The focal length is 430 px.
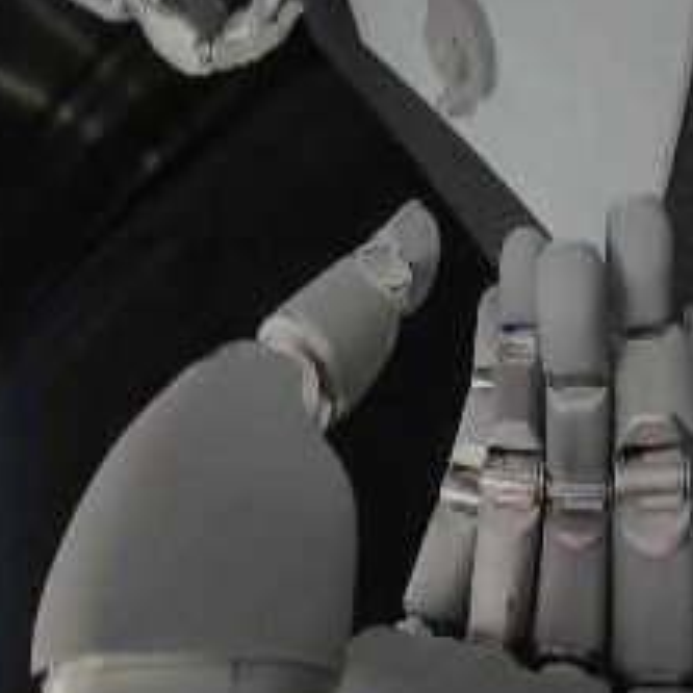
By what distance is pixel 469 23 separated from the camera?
19.8 centimetres

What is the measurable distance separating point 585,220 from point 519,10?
0.300ft

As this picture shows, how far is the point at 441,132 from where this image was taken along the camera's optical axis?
33.8cm

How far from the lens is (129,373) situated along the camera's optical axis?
1.039m

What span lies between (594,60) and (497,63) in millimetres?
78

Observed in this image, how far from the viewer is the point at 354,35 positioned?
441 millimetres

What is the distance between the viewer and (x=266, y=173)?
111.1 centimetres

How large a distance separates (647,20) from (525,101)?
10.0 cm

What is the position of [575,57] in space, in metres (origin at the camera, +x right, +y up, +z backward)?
(0.094, 0.100, -0.149)

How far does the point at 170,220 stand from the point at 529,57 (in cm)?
122.5

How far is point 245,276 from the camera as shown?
101.3 cm

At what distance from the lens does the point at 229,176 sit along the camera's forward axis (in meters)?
1.185

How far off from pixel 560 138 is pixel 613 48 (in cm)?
6.4

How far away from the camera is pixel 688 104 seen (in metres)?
0.107

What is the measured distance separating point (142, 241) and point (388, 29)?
1120 millimetres

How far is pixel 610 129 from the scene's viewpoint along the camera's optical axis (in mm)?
150

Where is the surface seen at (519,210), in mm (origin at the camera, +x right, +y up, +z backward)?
(116, 75, -270)

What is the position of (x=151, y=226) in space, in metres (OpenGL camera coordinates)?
(-0.606, 0.303, -1.246)
